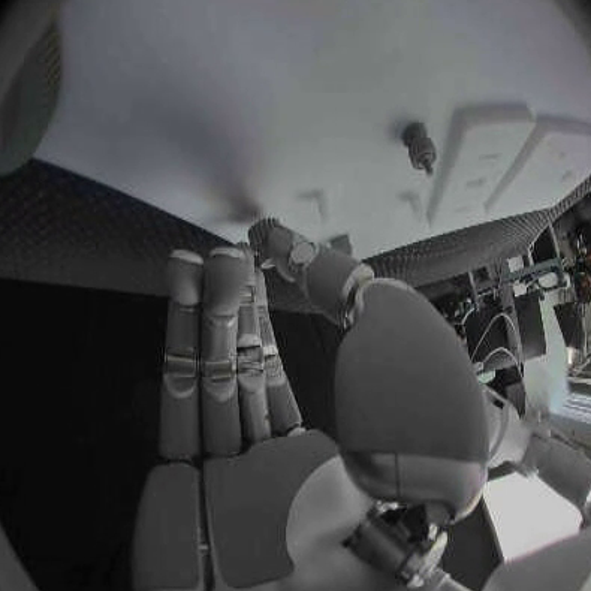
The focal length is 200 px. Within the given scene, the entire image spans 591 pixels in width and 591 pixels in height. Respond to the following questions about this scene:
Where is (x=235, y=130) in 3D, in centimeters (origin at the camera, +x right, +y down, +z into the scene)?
(-2.6, -5.7, 7.5)

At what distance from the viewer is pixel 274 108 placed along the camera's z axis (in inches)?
2.72

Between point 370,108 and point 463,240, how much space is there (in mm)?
273

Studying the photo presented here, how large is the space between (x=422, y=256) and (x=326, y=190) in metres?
0.248

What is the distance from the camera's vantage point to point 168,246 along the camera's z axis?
0.145 meters

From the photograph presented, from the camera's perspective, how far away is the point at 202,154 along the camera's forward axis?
81 mm

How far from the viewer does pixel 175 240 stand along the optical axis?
0.141 meters

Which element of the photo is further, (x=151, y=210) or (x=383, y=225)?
(x=383, y=225)

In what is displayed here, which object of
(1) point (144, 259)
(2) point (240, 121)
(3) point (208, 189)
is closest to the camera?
(2) point (240, 121)

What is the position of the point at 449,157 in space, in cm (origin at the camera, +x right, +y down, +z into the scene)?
(9.1, -6.9, 9.1)

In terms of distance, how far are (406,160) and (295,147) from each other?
2.63 inches

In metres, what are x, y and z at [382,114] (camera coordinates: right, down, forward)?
(0.038, -0.067, 0.074)

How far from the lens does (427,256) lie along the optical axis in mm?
293

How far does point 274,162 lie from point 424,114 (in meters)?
0.077

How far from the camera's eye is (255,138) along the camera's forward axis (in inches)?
3.17

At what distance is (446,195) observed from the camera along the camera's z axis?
0.406ft

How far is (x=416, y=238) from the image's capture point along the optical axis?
0.209 m

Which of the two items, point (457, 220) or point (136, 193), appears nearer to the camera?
point (136, 193)

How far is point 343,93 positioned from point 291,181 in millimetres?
51

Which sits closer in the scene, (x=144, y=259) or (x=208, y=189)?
(x=208, y=189)

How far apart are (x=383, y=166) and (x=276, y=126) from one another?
67 mm

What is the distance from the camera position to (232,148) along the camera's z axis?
8.3 centimetres

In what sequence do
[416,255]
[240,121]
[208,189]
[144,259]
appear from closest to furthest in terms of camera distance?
[240,121] → [208,189] → [144,259] → [416,255]
